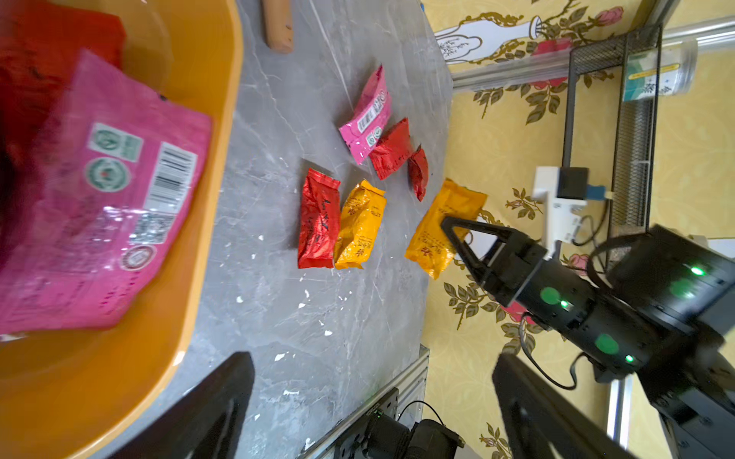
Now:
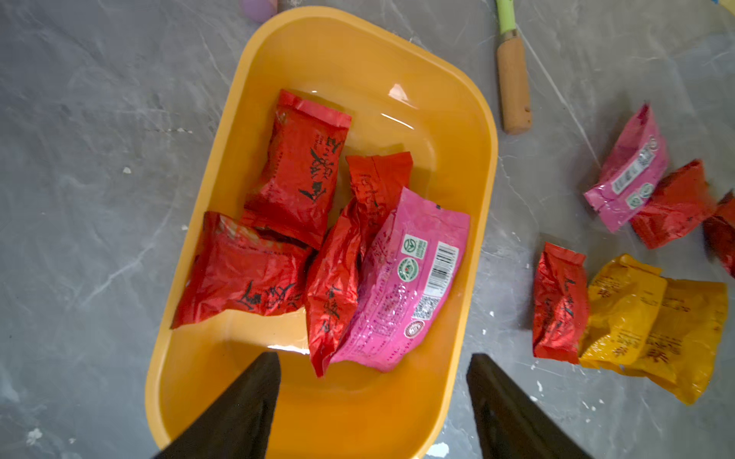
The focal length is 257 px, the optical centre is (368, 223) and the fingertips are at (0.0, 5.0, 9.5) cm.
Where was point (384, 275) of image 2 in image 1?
[57, 183]
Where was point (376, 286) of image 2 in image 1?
[46, 202]
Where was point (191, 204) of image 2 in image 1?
out of view
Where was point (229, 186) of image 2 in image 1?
out of view
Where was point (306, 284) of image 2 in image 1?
out of view
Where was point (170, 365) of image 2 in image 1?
out of view
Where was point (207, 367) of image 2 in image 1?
out of view
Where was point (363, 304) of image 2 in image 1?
[21, 231]
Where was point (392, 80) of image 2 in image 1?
out of view
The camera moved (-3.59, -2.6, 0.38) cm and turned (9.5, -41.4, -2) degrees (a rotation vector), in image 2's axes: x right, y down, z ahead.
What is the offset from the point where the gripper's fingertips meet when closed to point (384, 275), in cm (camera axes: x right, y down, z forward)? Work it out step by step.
Match in image 1: (57, 183)
Lens distortion: small
With the camera's turn undone = (57, 183) rotated by (-9.5, 41.4, 2) degrees = (329, 230)
Disparity in x = 329 - 384 = -55 px
Pixels from centre = 329 - 368 = -39 px
Depth = (focal length * move right - pixels from centre * move ahead) / disparity = (257 * (-3.59) - (-39) * 0.38) / (-55) = (-922.63 - (-14.82)) / (-55) = -907.81 / (-55) = 16.5 cm
Right of the camera = (x - centre x) * depth / focal length = (384 - 368) * 16.5 / 257 = 1.0 cm
Down from the camera = (y - centre y) * depth / focal length = (275 - 223) * 16.5 / 257 = 3.3 cm
Offset = (right, down, depth) - fingertips = (1.0, 3.3, 16.5) - (0.0, 5.0, 9.5) = (1.0, -1.7, 7.0) cm
Between the fingers? no
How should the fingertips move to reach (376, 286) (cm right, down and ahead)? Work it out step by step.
Match in image 1: (46, 202)
Lens distortion: small
With the camera's turn undone = (46, 202) rotated by (-9.5, 41.4, 2) degrees = (323, 242)
Disparity in x = 323 - 376 = -53 px
Pixels from centre = 323 - 368 = -45 px
Depth = (focal length * move right - pixels from centre * move ahead) / disparity = (257 * (-3.59) - (-45) * 0.38) / (-53) = (-922.63 - (-17.1)) / (-53) = -905.53 / (-53) = 17.1 cm
Right of the camera ~ 0.5 cm
Down from the camera ~ 4.0 cm
Offset = (right, down, depth) - fingertips = (0.5, 4.0, 17.1) - (0.0, 5.0, 9.5) = (0.5, -1.0, 7.6) cm
Between the fingers? no
